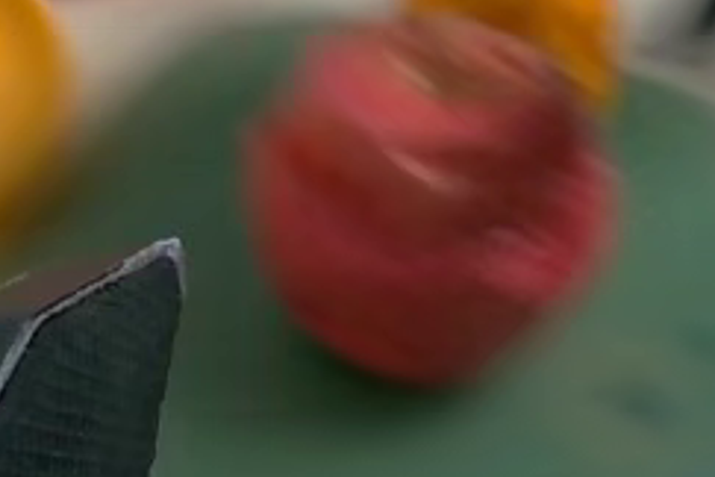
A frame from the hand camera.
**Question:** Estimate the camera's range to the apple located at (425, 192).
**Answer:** Maybe 21.9cm.

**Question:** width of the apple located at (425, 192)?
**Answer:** Close to 7.4cm.

